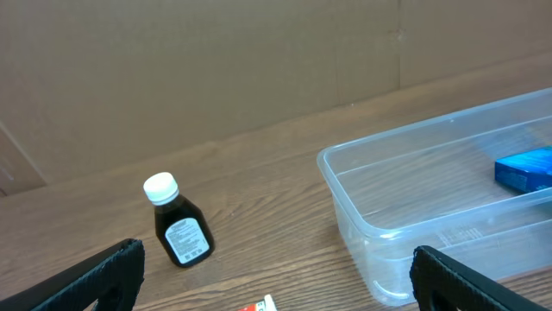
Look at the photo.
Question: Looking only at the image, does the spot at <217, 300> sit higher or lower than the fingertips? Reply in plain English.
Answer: In the image, the spot at <217, 300> appears lower than the fingertips.

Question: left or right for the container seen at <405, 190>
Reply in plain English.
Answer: The lateral correction needed for the container seen at <405, 190> is to the right.

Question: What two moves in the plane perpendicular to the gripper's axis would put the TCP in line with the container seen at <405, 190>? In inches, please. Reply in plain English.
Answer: To center the container seen at <405, 190> on the tool axis, the gripper moves 6.3 inches to the right and 4.7 inches down.

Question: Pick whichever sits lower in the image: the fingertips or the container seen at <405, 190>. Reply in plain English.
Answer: In the image, the fingertips appear lower than the container seen at <405, 190>.

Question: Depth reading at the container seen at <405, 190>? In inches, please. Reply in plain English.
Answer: Seen from the camera, the container seen at <405, 190> lies at a depth of 13.8 inches.

